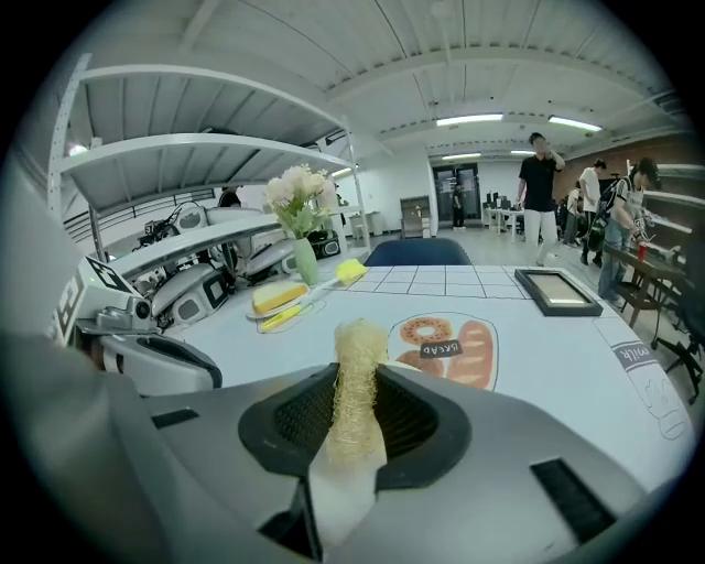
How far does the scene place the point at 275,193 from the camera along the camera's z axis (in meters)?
0.32

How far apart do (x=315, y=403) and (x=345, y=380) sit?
0.03 metres

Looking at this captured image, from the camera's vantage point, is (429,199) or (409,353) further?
(429,199)

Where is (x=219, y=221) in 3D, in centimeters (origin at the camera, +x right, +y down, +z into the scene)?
(-75.8, -34.6, 74.4)

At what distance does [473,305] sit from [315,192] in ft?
1.21

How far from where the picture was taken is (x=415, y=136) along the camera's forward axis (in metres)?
3.21

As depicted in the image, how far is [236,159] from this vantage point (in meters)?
0.71

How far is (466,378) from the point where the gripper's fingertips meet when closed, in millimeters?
117

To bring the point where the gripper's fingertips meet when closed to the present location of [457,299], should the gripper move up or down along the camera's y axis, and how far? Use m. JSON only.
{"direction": "up", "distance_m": 0.028}

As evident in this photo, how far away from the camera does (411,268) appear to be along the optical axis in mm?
423

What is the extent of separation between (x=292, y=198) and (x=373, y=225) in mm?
5104

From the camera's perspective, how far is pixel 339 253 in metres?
1.61

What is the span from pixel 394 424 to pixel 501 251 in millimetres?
3806

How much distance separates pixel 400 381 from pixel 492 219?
20.142ft

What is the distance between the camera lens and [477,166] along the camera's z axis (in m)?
3.84

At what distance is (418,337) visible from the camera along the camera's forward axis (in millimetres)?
194

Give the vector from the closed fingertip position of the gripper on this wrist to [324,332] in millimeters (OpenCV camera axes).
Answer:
(-41, 19, 136)

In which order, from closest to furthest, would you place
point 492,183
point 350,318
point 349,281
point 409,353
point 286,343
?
point 409,353 → point 286,343 → point 350,318 → point 349,281 → point 492,183

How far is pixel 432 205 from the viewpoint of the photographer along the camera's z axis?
432.4 centimetres

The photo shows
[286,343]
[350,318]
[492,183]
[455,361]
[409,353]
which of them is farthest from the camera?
[492,183]

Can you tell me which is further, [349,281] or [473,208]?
[473,208]

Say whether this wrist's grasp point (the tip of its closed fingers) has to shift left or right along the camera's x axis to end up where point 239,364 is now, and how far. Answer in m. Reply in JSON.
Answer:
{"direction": "left", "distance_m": 0.161}

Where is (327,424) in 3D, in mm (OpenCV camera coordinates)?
(-18, 89, 86)

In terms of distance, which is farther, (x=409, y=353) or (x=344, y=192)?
(x=344, y=192)

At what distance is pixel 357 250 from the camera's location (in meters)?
1.76

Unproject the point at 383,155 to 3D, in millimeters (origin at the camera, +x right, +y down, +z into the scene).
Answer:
(832, -3846, 4242)

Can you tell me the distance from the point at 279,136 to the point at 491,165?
19.430 feet
